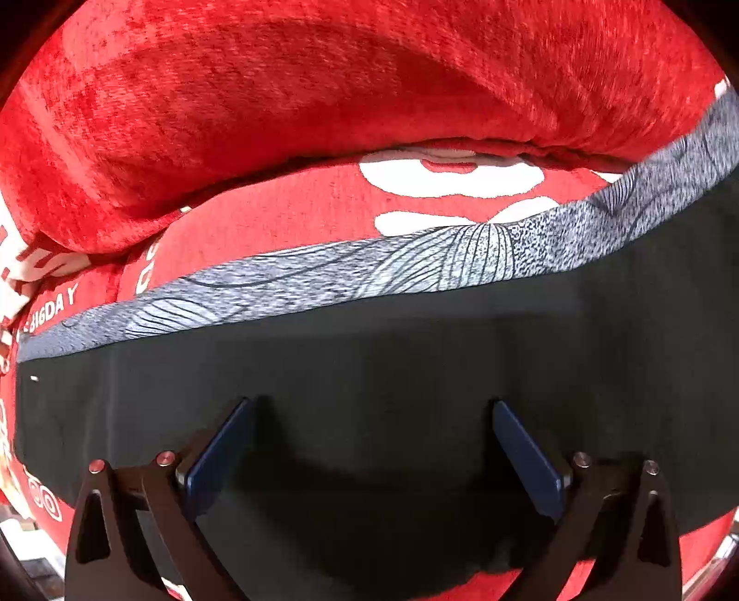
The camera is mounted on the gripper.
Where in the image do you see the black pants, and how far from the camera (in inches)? 416,370, 5.0 in
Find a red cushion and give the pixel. 324,83
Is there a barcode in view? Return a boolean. false
